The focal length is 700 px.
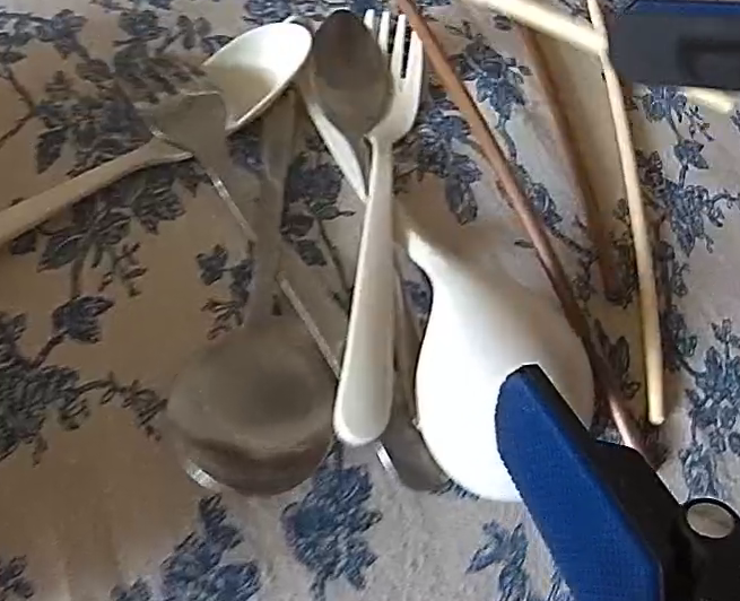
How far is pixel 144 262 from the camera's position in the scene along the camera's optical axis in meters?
0.198

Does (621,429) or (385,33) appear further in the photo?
(385,33)

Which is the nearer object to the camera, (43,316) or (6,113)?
(43,316)

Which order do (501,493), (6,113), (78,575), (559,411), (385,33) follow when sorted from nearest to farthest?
(559,411) < (78,575) < (501,493) < (6,113) < (385,33)

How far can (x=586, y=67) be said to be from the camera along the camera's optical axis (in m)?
0.266

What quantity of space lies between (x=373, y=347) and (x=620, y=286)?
9.1 centimetres

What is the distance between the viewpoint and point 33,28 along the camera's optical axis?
231 mm

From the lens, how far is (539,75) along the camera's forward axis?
25.7 cm

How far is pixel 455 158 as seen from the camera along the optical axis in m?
0.233

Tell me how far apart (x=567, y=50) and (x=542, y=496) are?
21.5 centimetres

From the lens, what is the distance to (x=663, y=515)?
8.4 centimetres

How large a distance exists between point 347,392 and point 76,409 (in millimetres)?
73

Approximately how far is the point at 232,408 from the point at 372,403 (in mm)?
37

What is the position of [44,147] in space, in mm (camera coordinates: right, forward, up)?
(-108, 209, 50)

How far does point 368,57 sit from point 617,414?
5.62 inches

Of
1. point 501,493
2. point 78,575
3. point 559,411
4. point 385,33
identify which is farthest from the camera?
point 385,33

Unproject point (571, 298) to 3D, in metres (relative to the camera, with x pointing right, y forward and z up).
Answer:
(0.064, 0.214, -0.001)

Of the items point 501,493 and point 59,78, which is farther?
point 59,78

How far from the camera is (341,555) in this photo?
0.564ft

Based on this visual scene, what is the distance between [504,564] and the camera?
0.177 m

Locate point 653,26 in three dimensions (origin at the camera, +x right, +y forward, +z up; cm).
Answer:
(6.9, 14.4, 6.0)

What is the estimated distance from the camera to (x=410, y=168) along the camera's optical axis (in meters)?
0.228

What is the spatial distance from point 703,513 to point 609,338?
0.135 m
